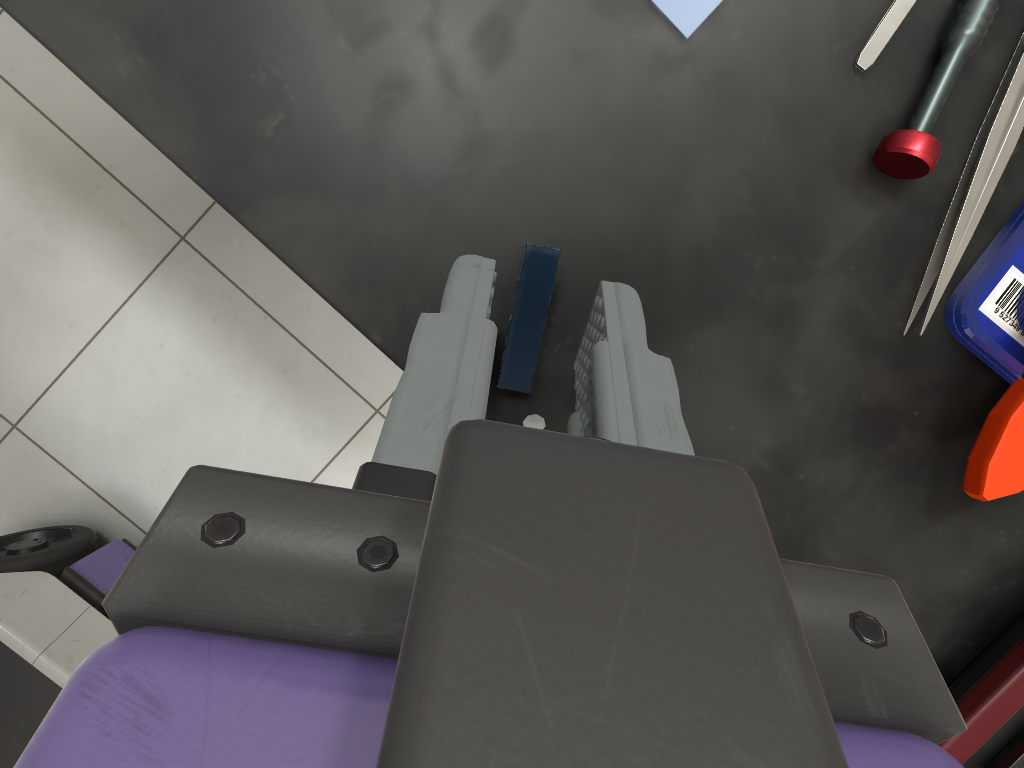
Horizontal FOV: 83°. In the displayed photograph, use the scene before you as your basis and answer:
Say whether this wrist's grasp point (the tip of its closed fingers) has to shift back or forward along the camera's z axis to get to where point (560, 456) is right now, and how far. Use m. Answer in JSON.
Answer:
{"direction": "back", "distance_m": 0.102}

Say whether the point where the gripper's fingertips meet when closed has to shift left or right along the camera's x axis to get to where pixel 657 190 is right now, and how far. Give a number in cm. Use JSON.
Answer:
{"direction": "right", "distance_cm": 3.8}

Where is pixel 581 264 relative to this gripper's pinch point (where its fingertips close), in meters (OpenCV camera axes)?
(0.015, -0.018, 0.024)

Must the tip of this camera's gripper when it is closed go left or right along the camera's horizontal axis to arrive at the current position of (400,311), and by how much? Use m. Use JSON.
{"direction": "left", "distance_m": 0.042}

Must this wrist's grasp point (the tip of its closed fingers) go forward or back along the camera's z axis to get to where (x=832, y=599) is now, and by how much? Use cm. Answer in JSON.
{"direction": "back", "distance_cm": 8.3}

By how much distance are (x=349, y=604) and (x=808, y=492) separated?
174 millimetres

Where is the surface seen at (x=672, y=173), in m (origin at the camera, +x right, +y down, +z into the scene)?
(0.050, -0.065, 0.180)

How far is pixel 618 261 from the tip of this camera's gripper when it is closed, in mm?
41

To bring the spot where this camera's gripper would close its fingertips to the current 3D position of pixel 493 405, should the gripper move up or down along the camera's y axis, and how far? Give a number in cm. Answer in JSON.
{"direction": "down", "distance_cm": 2.6}

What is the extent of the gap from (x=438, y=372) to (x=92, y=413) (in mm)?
1025

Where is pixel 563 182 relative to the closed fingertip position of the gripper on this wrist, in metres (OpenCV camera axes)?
(0.009, -0.043, 0.022)

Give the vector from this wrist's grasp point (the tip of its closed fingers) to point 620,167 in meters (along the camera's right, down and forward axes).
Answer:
(0.026, -0.048, 0.022)

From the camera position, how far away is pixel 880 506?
0.636 feet

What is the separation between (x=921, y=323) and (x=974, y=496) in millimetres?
54

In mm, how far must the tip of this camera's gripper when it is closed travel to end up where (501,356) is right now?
29

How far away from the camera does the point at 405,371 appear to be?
10.8 centimetres

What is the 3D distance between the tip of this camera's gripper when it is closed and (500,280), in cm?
2.9

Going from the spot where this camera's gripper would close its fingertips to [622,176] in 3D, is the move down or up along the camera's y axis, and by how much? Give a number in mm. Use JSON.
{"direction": "up", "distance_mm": 45}

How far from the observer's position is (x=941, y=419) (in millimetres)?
192

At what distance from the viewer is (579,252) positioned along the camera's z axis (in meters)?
0.181
